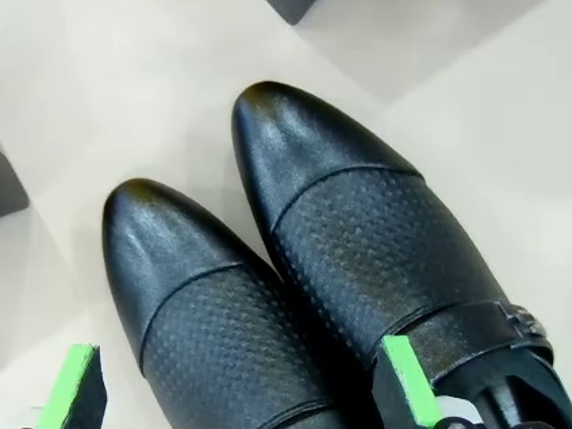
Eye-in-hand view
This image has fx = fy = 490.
Q1. closer to camera: the spot at pixel (237, 288) or the spot at pixel (409, 334)?
A1. spot at pixel (409, 334)

Q2. Work out how far the spot at pixel (127, 359) is from the camera's viewpoint. Answer in cm. Digits only.
A2. 24.9

Q3. How far apart, point to point, are the spot at pixel (244, 393) and the spot at pixel (127, 359) in cm? Digits only.
A3. 9.9

Q4. How far does the spot at pixel (323, 119) lie from the point of view of this shot in cm? Digits only.
A4. 22.7

Q5. What distance is the spot at pixel (373, 218) from the camera at in cm? Digits only.
A5. 20.2

Q6. what is distance of the spot at pixel (244, 393) to the camera
Answer in cm. Digits only.
A6. 18.0

Q7. The spot at pixel (334, 84) — depth in cm? Digits only.
A7. 26.6

